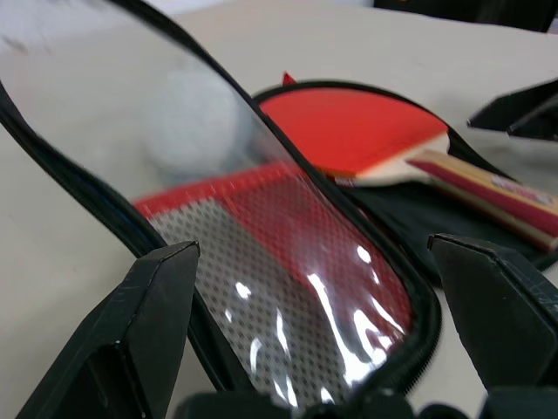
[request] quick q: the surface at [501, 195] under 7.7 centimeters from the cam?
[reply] No
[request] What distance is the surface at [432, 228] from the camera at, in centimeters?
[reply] Somewhere near 18.7 centimeters.
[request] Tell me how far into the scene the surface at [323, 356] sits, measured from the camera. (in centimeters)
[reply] That's 13.1 centimeters.
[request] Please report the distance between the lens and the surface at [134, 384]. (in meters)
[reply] 0.062 meters or so.
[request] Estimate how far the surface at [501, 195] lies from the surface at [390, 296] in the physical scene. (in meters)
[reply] About 0.087 meters, straight-line.
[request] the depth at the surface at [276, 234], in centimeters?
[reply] Its depth is about 15.1 centimeters.
